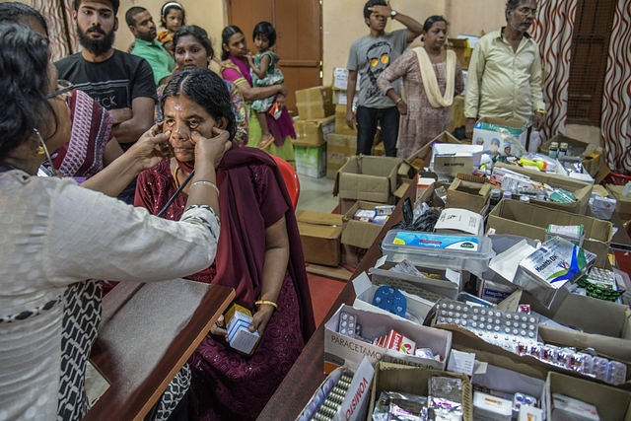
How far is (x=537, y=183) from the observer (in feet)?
6.31

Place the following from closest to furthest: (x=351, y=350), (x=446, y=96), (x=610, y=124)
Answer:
(x=351, y=350), (x=446, y=96), (x=610, y=124)

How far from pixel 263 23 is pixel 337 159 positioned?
1694 mm

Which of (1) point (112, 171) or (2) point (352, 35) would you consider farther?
(2) point (352, 35)

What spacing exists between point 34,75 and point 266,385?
1.14 meters

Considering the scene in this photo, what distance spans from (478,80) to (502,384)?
10.2 ft

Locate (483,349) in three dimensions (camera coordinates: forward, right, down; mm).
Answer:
(974, 370, 306)

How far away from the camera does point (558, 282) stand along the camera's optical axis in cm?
117

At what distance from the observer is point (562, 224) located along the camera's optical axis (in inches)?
62.6

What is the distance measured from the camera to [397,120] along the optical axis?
14.0 ft

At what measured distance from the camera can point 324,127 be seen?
5.12 metres

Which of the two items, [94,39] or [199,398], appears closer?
[199,398]

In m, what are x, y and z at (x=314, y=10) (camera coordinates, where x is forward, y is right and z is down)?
(6.35, -0.02, -2.87)

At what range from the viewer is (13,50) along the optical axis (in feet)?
2.69

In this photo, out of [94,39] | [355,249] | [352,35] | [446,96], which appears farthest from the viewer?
[352,35]

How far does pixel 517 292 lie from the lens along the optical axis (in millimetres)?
1219

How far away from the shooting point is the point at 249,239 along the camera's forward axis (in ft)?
5.32

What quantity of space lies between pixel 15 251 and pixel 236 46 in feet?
10.9

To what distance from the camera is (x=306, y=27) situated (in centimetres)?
650

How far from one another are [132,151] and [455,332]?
1120 millimetres

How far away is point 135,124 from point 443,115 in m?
2.54

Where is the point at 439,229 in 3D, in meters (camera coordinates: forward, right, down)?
(1.50, 0.42, 0.06)

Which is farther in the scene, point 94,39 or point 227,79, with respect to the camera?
point 227,79
